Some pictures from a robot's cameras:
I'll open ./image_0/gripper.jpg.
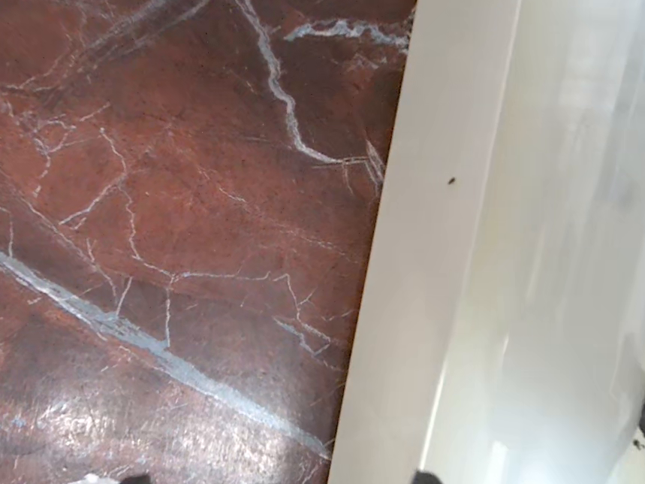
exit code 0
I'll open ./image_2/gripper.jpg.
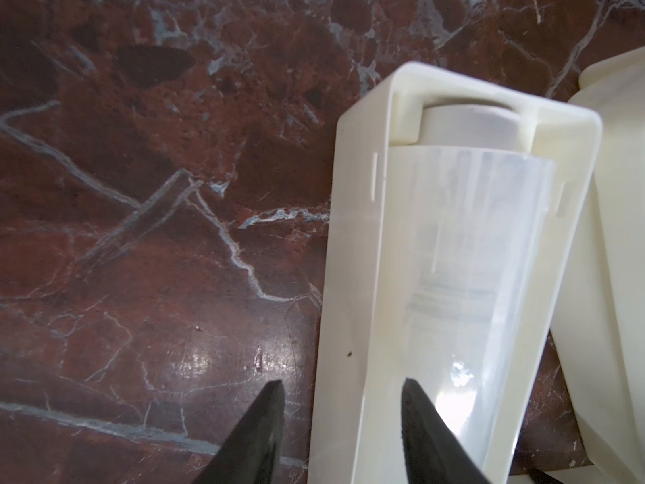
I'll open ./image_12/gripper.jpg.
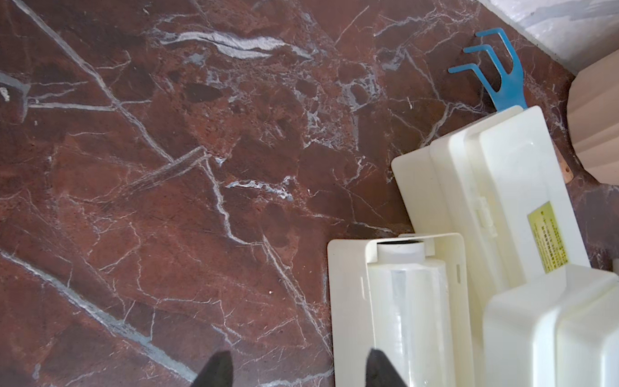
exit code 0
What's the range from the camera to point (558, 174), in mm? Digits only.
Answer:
250
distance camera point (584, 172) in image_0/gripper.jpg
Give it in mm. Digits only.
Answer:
144
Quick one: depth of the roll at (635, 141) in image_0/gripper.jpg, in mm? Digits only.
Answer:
141
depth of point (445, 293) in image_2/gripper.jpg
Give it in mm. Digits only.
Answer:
92
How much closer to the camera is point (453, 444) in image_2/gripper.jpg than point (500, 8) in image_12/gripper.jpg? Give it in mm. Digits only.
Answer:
348
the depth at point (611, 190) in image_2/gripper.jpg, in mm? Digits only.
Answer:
107
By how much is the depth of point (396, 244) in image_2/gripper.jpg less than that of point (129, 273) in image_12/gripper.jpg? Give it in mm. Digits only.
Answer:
109
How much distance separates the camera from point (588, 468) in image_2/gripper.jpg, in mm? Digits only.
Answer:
266
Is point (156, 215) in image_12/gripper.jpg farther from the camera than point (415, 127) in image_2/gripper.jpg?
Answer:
yes
